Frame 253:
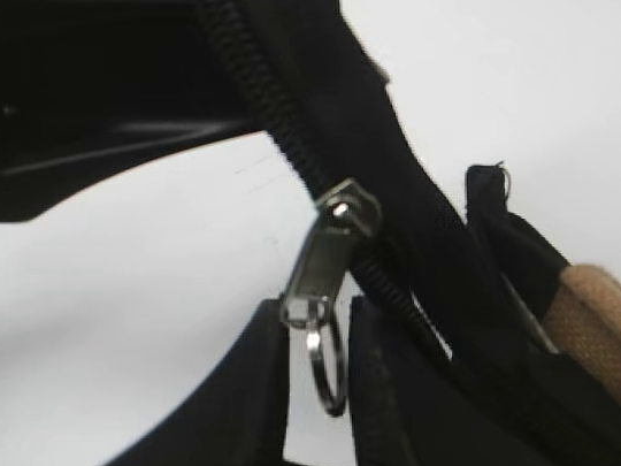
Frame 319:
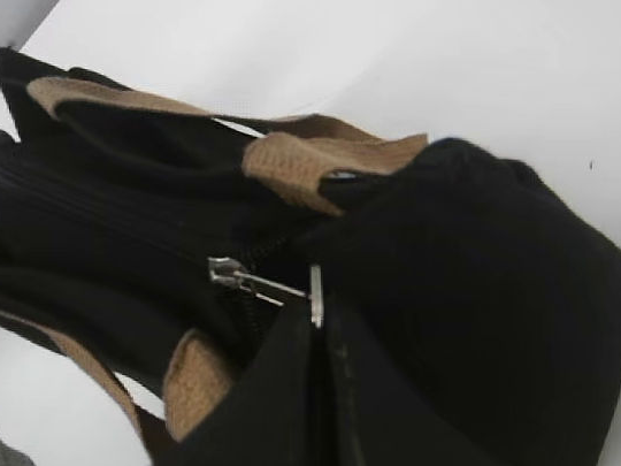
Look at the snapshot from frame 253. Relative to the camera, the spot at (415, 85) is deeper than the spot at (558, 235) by 10 cm.
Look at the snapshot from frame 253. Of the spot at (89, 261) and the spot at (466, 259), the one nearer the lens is the spot at (466, 259).
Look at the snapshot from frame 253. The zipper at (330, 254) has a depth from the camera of 10 cm.
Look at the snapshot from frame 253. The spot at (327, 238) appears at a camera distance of 10 cm.
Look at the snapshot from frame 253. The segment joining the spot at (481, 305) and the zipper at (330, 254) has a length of 4 cm.
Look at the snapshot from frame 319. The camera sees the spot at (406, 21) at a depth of 36 cm.
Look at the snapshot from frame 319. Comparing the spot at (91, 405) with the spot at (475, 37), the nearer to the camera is the spot at (475, 37).
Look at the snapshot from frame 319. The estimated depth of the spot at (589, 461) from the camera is 23 cm.
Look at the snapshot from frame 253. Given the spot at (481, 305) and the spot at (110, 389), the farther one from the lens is the spot at (110, 389).
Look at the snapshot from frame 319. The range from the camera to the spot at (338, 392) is 8 cm.
